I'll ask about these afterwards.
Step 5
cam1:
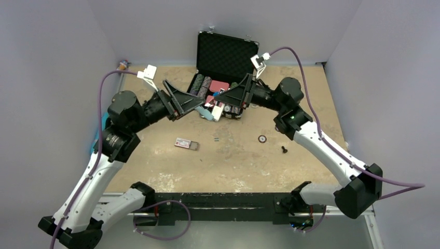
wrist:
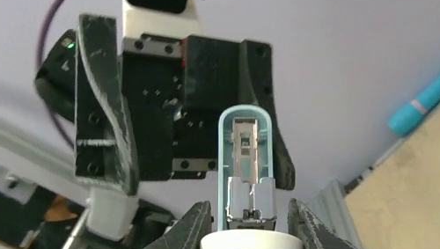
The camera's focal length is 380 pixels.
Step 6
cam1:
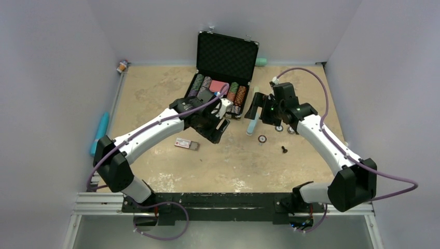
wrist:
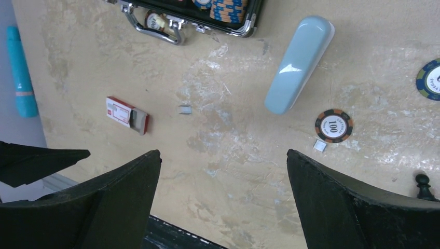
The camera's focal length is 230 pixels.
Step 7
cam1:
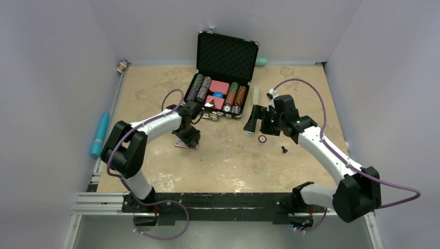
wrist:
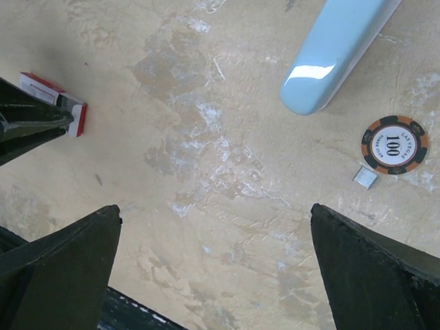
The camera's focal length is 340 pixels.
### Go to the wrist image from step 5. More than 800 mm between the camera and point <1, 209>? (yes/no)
yes

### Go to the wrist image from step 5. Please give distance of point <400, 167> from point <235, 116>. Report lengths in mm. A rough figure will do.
627 mm

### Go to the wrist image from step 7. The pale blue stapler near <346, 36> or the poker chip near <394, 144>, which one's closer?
the pale blue stapler

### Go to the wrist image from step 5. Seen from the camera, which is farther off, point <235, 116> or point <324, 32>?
point <324, 32>

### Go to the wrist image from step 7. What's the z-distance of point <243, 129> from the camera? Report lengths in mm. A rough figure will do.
277 mm

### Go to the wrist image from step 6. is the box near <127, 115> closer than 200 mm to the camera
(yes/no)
no

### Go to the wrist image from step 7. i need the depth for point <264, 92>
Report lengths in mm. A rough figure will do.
262 mm

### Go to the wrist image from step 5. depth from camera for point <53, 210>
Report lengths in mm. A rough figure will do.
1313 mm

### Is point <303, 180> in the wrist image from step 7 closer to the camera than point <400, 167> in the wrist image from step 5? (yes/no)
yes

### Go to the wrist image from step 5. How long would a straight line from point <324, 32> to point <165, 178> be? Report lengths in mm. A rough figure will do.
515 mm

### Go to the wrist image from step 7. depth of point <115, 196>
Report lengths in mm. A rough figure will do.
371 mm

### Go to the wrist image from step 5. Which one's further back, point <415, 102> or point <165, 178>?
point <415, 102>

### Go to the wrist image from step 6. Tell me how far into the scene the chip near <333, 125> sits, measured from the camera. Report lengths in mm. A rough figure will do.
258 mm

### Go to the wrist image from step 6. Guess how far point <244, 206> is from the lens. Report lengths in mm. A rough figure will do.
352 mm

